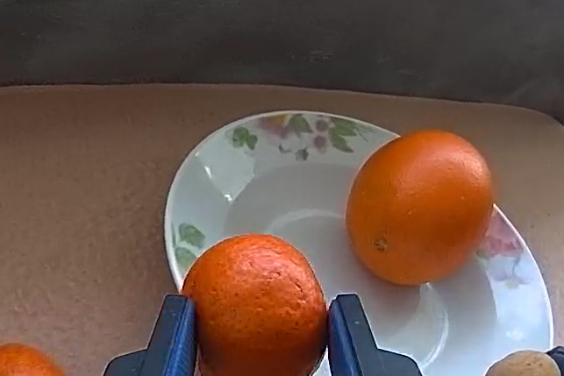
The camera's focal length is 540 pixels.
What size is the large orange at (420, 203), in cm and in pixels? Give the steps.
Actual size ≈ 6.9 cm
Edge pixels: (393, 281), (446, 133)
Size in the image = √((446 − 393)² + (281 − 133)²) = 157 px
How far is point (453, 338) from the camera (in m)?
0.222
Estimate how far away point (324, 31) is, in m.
0.289
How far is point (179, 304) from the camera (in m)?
0.115
